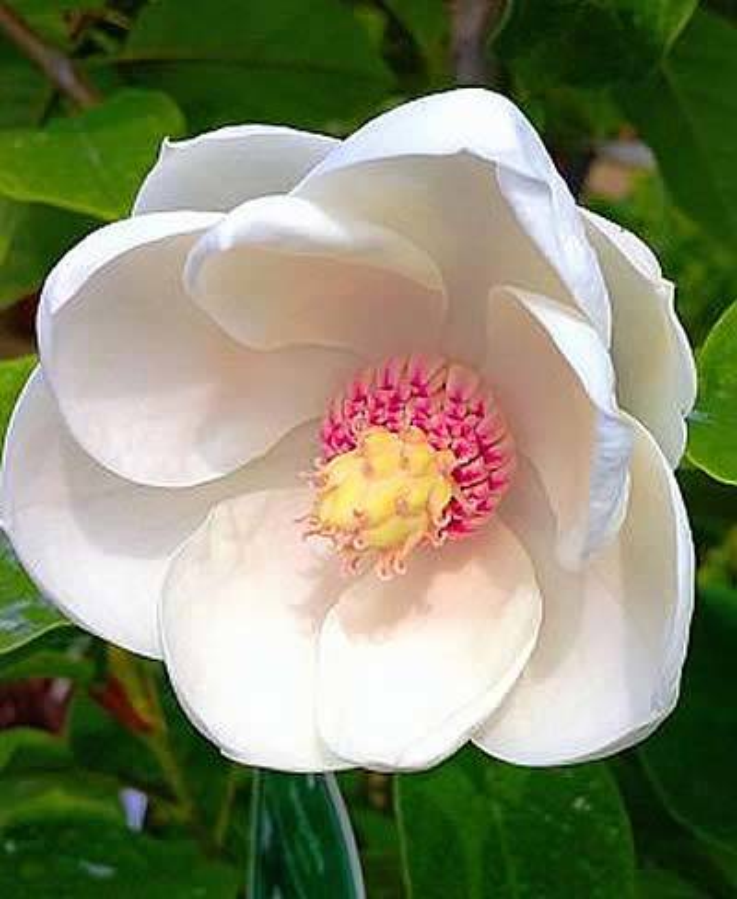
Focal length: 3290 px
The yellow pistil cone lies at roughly 0.45 metres from the camera.
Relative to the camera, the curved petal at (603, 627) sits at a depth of 0.45 metres.
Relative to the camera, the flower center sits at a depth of 0.46 metres.
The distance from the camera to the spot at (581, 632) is 0.45 metres.
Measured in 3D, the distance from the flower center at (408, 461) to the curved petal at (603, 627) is 0.04 metres.
